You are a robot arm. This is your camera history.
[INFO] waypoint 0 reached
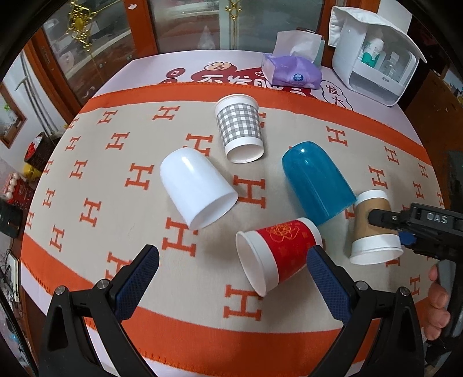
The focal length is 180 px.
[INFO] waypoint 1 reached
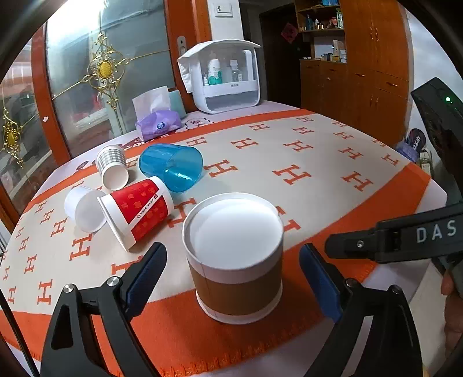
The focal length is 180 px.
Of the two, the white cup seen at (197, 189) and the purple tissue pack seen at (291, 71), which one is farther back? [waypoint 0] purple tissue pack
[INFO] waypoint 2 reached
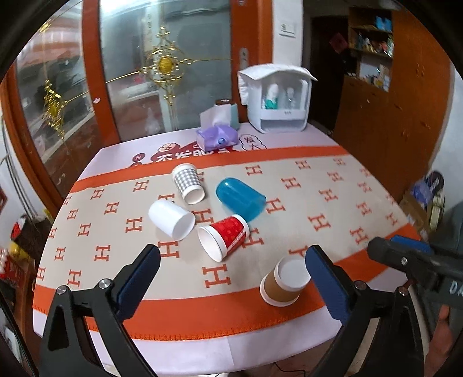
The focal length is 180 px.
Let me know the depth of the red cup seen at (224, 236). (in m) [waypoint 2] 0.297
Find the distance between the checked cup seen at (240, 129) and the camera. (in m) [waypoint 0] 0.218
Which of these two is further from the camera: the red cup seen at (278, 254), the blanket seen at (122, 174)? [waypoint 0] blanket
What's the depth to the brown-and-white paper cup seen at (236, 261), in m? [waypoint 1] 0.075
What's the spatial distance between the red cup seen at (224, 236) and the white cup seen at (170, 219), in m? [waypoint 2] 0.113
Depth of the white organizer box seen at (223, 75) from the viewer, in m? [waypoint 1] 0.569
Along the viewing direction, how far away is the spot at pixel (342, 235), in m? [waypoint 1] 0.108
